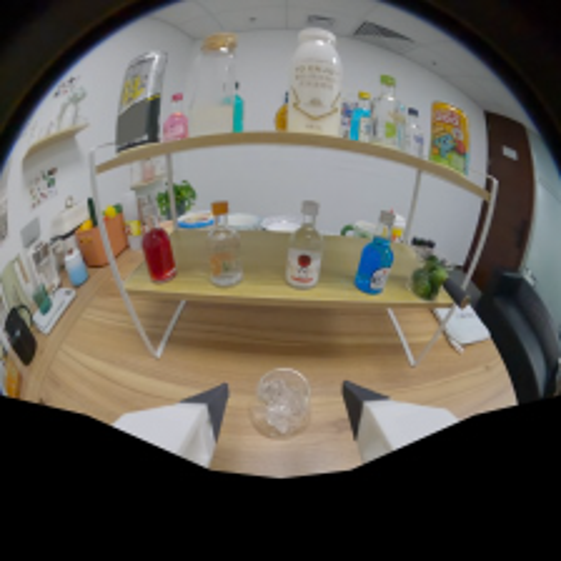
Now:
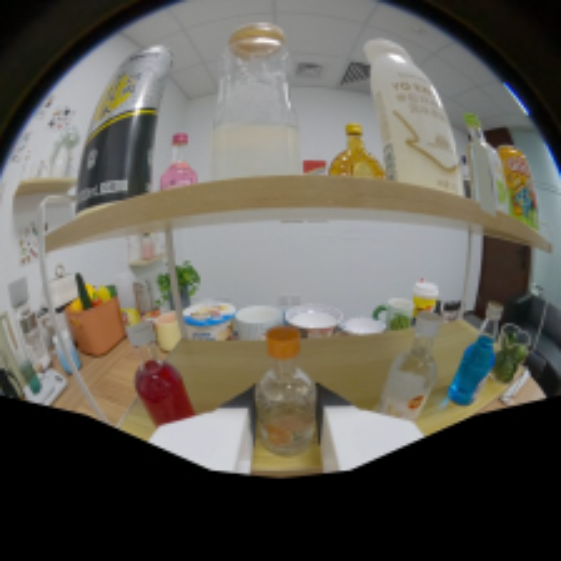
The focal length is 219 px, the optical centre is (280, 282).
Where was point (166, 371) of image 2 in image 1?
[161, 233]
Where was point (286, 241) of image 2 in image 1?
[283, 163]
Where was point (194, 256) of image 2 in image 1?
[192, 176]
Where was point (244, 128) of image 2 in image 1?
[202, 110]
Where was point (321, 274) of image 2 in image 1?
[314, 197]
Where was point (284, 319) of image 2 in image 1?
[259, 224]
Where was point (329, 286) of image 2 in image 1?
[321, 209]
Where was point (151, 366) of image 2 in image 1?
[153, 229]
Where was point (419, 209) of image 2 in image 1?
[269, 141]
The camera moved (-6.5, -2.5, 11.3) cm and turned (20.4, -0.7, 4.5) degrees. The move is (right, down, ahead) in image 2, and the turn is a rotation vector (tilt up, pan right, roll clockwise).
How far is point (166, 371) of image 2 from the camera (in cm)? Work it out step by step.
Same point in image 1: (161, 233)
Lens distortion: too large to triangulate
Depth: about 12.5 cm
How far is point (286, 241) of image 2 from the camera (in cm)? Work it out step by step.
Same point in image 1: (283, 163)
Lens distortion: too large to triangulate
Depth: about 190.3 cm
